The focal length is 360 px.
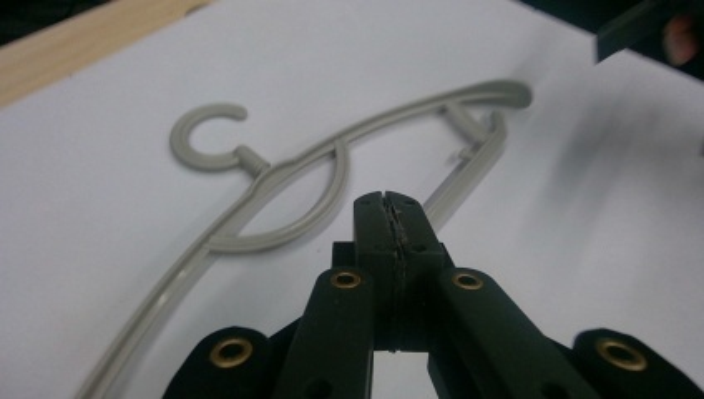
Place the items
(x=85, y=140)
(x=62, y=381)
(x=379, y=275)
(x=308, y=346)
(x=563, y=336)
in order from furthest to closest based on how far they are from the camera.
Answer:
(x=85, y=140), (x=563, y=336), (x=62, y=381), (x=379, y=275), (x=308, y=346)

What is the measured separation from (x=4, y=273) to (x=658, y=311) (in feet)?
1.308

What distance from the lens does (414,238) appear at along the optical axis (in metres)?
0.089

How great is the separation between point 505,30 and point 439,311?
40.4 cm

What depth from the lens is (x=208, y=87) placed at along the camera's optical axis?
0.295 meters

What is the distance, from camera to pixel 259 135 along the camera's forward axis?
274 millimetres

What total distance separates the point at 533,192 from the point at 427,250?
0.228 m

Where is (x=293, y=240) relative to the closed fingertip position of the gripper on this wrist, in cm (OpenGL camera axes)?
(-4.8, -1.8, -11.8)

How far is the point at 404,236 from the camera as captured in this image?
90mm

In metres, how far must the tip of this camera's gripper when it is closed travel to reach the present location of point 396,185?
0.154

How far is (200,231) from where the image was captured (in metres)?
0.227

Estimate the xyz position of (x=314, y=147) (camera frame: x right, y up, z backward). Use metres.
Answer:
(-0.028, 0.040, -0.272)

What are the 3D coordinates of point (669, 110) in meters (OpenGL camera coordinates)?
(0.307, 0.086, -0.346)

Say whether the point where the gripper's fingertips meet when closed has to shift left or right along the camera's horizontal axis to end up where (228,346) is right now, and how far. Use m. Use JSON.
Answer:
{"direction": "left", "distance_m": 0.030}

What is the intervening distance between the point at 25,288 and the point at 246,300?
12.1 centimetres

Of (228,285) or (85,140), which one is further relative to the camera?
(85,140)

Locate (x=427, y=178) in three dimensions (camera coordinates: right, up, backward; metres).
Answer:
(0.056, 0.016, -0.270)

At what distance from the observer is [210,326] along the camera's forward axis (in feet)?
0.652

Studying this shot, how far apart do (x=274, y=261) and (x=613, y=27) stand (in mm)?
275

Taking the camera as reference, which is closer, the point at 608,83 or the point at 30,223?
the point at 30,223

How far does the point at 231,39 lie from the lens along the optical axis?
1.083 ft

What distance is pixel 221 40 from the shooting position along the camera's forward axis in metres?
0.327

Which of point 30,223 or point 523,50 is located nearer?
point 30,223

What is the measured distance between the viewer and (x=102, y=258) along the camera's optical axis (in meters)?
0.212

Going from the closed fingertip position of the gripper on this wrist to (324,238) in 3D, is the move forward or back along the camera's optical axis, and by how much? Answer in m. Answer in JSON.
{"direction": "forward", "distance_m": 0.121}

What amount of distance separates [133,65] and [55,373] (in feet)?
0.767

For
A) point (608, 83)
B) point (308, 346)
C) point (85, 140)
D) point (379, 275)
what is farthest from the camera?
point (608, 83)
